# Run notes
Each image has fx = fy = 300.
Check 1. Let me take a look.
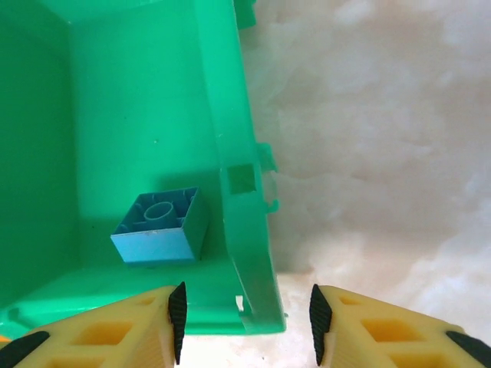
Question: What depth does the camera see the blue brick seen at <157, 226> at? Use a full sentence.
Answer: The depth of the blue brick seen at <157, 226> is 12.6 centimetres.

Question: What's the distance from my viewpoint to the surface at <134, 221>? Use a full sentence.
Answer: From the lens, the surface at <134, 221> is about 13.2 centimetres away.

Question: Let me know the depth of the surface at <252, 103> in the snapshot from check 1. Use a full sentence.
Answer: The camera sees the surface at <252, 103> in the snapshot from check 1 at a depth of 15.5 centimetres.

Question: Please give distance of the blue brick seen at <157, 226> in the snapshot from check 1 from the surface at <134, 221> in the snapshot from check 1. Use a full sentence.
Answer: The straight-line distance between the blue brick seen at <157, 226> in the snapshot from check 1 and the surface at <134, 221> in the snapshot from check 1 is 1.4 centimetres.

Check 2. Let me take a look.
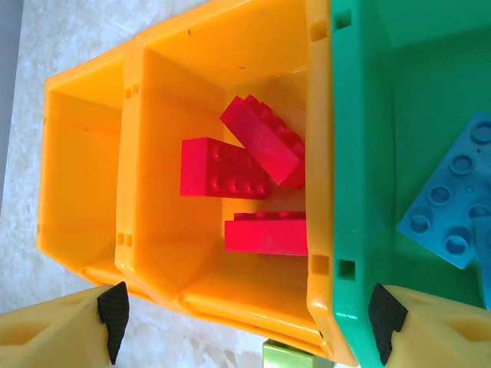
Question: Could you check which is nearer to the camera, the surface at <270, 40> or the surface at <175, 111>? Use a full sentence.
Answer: Of the surface at <270, 40> and the surface at <175, 111>, the one in front from the camera's view is the surface at <270, 40>.

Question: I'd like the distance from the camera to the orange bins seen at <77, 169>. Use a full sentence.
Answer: From the viewpoint of this photo, the orange bins seen at <77, 169> are 25.4 centimetres away.

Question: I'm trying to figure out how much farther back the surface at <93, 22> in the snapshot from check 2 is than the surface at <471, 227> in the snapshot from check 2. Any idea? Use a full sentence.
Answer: From the viewpoint, the surface at <93, 22> in the snapshot from check 2 is farther than the surface at <471, 227> in the snapshot from check 2 by approximately 23.8 centimetres.

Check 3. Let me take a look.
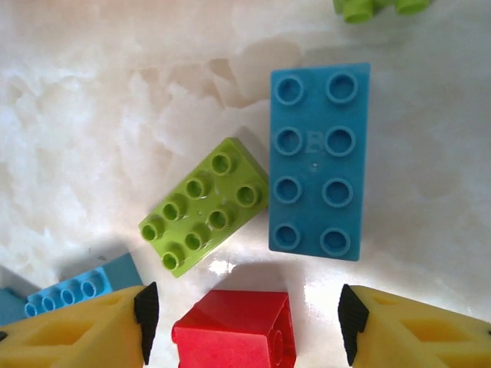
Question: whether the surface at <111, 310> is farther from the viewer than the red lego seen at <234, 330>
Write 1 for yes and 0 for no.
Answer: 0

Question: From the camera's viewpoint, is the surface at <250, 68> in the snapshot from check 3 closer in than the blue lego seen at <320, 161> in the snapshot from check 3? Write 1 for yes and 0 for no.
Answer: 0

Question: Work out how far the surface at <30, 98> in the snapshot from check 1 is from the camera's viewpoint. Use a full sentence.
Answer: From where the picture was taken, the surface at <30, 98> in the snapshot from check 1 is about 14.3 centimetres away.

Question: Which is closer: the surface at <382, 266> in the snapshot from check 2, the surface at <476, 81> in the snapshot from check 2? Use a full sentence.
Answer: Of the two, the surface at <382, 266> in the snapshot from check 2 and the surface at <476, 81> in the snapshot from check 2, the one nearest the camera is the surface at <382, 266> in the snapshot from check 2.

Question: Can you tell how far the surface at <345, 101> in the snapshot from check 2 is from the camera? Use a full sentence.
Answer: The image puts the surface at <345, 101> in the snapshot from check 2 at a depth of 10.6 centimetres.

